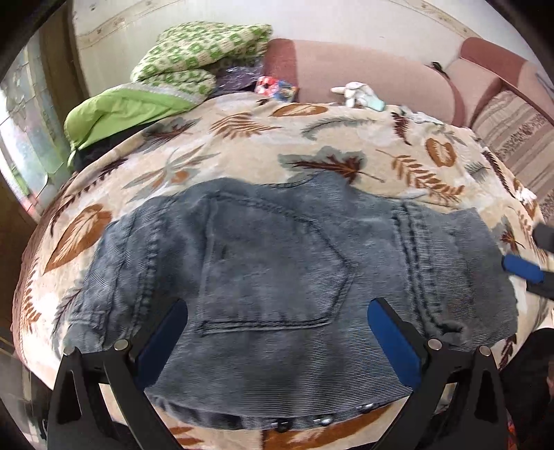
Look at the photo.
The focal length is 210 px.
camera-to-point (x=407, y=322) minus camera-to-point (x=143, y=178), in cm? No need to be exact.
-23 cm.
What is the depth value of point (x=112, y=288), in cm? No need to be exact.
13 cm.
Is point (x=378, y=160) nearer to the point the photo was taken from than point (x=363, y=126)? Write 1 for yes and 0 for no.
1
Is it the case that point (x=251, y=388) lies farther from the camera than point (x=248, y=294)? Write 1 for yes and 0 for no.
0
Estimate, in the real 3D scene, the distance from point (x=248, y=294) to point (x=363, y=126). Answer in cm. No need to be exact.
45 cm.
